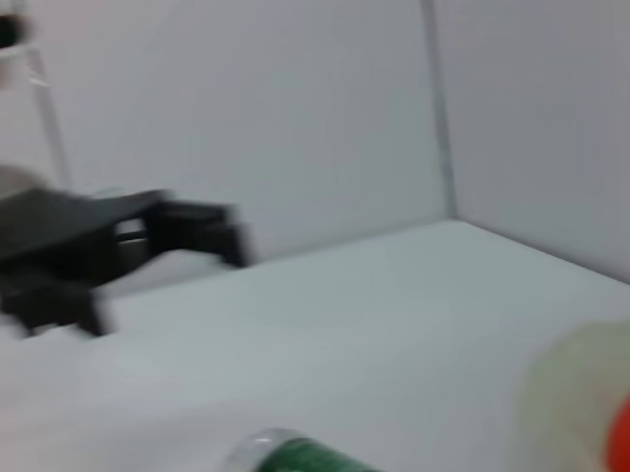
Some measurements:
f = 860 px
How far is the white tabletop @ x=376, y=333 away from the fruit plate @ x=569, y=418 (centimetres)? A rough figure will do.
About 25 centimetres apart.
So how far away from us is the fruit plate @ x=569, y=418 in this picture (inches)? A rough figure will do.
Maybe 18 inches.
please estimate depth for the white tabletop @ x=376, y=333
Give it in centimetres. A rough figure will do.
Close to 70 centimetres.
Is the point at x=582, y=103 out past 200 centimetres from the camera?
No
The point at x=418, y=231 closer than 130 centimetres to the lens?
Yes
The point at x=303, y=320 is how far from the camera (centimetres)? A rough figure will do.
Somewhere near 75 centimetres.
